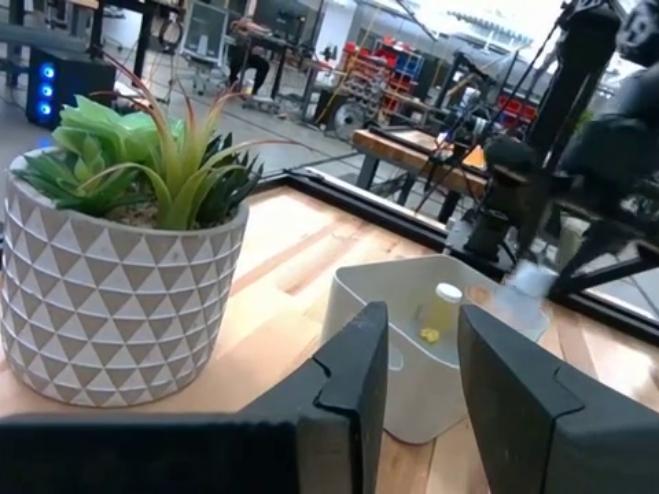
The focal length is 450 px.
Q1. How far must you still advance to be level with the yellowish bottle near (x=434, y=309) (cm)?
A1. 31 cm.

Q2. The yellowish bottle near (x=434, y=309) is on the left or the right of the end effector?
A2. Right.

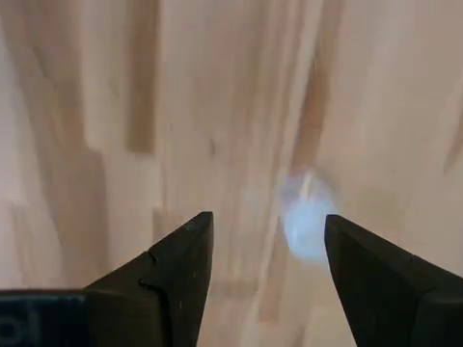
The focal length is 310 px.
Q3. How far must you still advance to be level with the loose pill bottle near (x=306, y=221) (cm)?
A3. 10 cm.

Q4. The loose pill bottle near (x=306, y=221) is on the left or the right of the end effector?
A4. Right.

